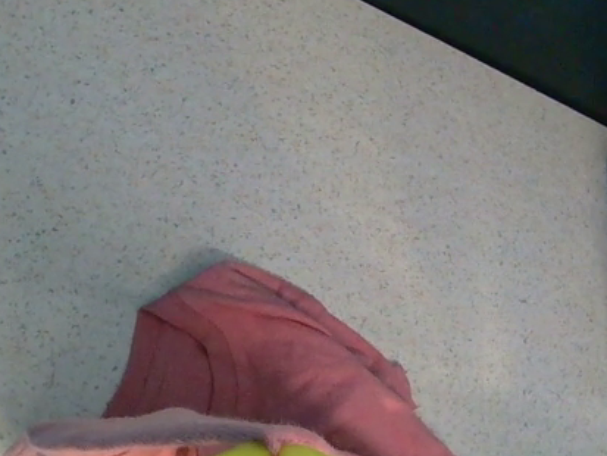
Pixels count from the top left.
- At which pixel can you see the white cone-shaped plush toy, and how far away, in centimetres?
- The camera can't see the white cone-shaped plush toy from here.
